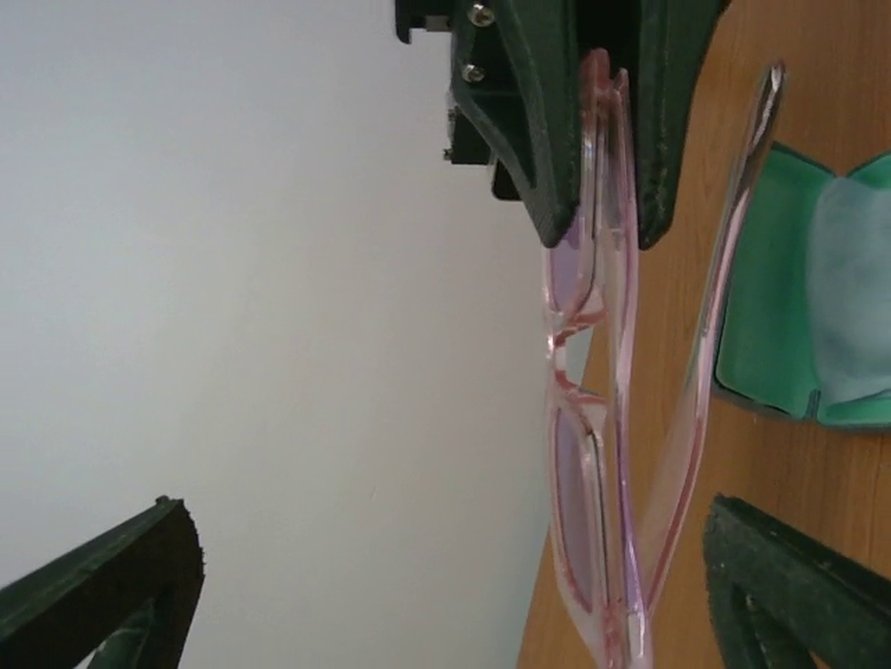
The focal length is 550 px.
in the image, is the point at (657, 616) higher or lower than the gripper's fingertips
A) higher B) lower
B)
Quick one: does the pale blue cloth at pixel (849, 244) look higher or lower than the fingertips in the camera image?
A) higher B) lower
A)
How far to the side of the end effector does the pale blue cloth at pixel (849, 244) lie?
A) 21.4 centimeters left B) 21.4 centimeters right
B)
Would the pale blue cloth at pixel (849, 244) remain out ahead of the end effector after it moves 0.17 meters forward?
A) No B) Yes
B)
